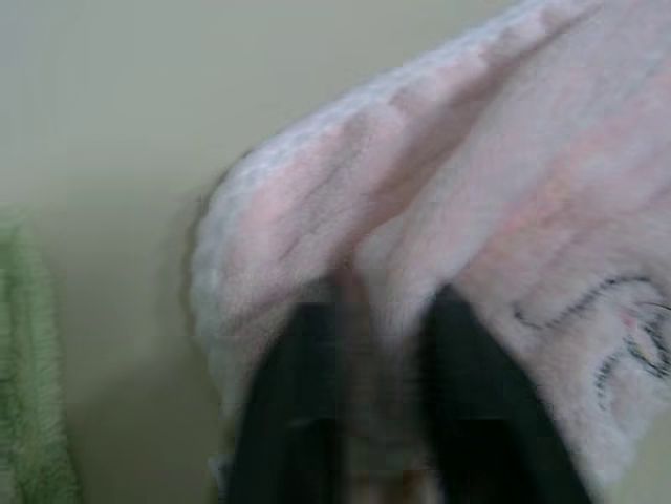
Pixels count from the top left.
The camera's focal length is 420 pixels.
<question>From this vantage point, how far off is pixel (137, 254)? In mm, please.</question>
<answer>The depth is 108 millimetres.</answer>
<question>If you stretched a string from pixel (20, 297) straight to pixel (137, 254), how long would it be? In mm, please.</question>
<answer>27 millimetres</answer>
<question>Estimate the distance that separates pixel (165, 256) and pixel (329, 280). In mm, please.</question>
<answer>It comes to 43 millimetres.</answer>
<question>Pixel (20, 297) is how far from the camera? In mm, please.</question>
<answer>About 94 millimetres from the camera.</answer>
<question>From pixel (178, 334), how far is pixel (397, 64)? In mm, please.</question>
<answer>I'd say 106 millimetres.</answer>
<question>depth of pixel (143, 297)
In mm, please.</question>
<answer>About 103 millimetres.</answer>
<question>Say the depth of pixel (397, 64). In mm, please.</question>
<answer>Maybe 134 millimetres.</answer>
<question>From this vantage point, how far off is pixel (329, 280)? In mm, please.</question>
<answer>Approximately 101 millimetres.</answer>
